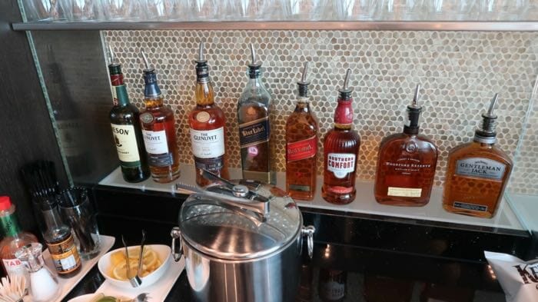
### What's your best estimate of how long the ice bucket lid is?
22.2cm.

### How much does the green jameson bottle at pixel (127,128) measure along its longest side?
30.8cm.

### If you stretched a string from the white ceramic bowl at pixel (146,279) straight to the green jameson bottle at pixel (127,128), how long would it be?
34.3cm.

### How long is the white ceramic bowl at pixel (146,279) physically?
14.6cm.

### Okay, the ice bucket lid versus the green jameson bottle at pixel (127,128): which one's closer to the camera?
The ice bucket lid.

